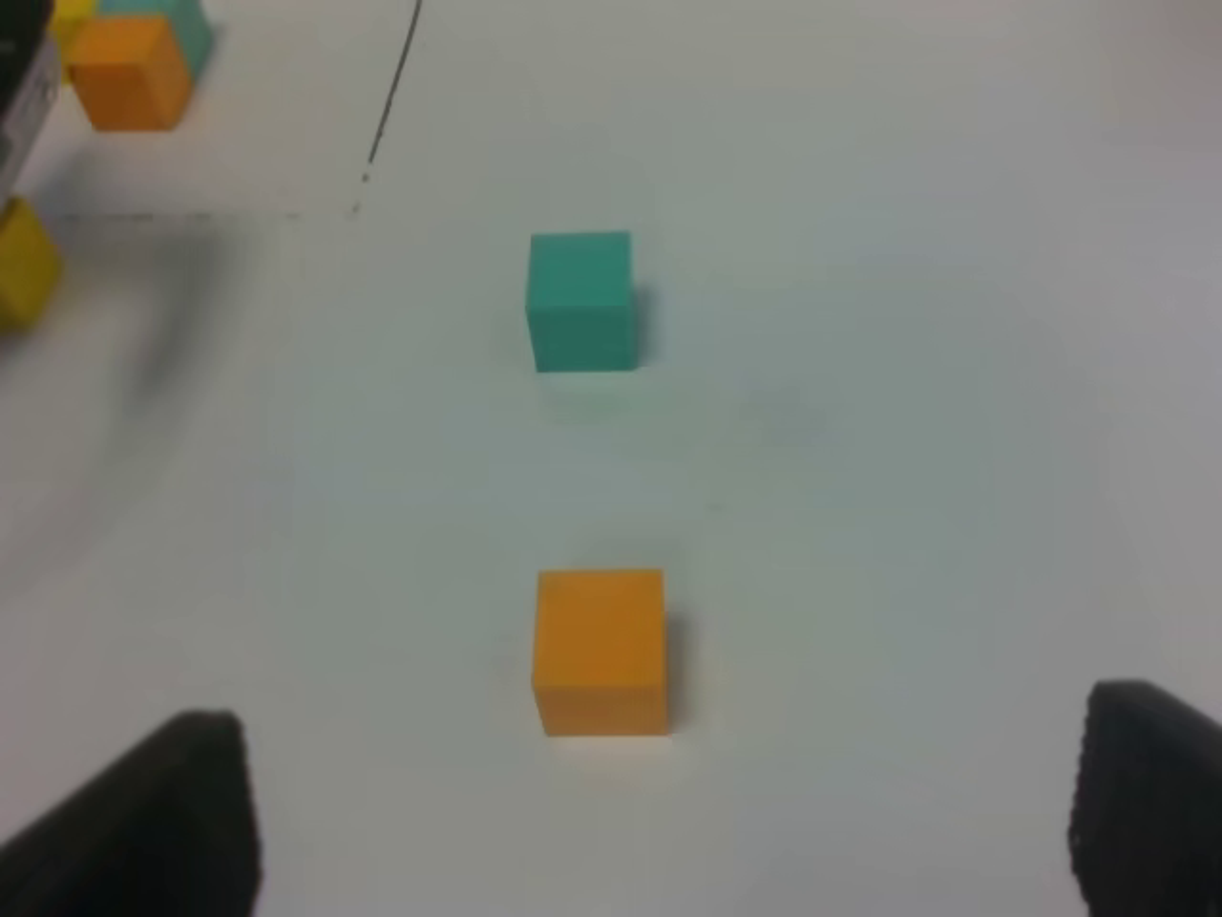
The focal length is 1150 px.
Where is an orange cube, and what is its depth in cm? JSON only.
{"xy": [602, 652], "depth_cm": 34.8}
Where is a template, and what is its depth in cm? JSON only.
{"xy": [132, 79], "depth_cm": 56.8}
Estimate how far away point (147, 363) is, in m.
0.488
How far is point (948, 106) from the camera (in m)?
0.570
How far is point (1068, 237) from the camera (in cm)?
50.6
